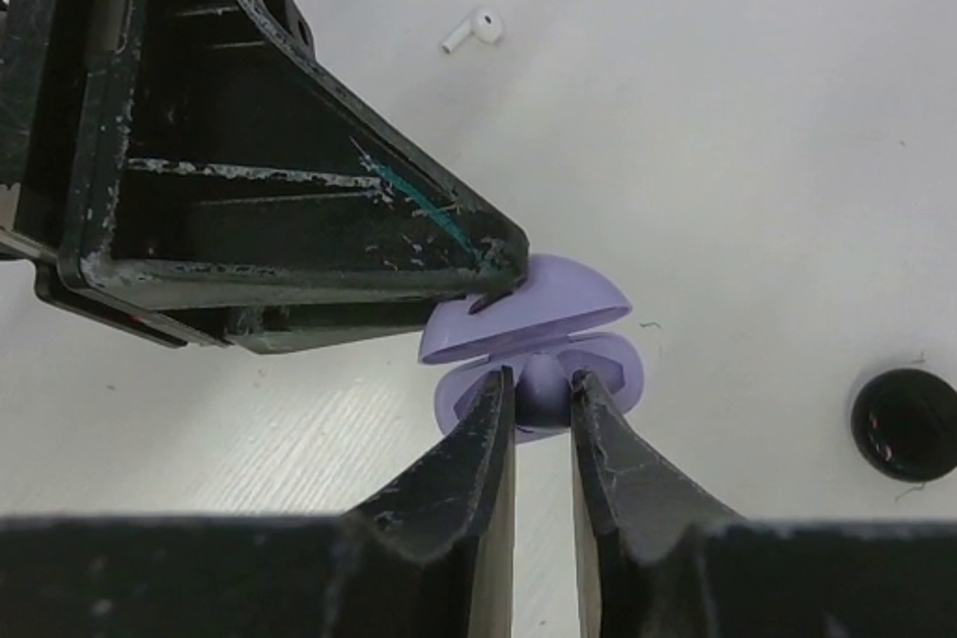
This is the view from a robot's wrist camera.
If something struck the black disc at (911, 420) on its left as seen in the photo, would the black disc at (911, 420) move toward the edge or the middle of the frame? the edge
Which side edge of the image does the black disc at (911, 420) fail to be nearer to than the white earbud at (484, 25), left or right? left
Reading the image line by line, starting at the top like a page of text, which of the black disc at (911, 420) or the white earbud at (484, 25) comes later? the black disc
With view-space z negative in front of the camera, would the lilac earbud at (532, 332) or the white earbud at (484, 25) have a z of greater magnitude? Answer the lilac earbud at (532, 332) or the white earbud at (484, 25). the white earbud
